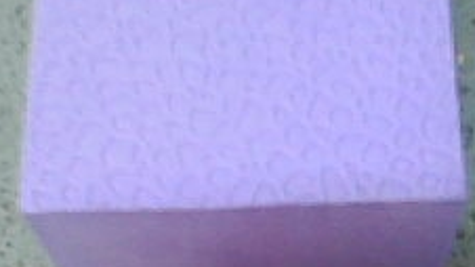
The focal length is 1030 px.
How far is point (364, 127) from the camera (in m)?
0.140
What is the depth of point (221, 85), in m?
0.144
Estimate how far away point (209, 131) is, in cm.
14.1
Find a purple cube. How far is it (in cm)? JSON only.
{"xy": [242, 108], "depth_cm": 14.2}
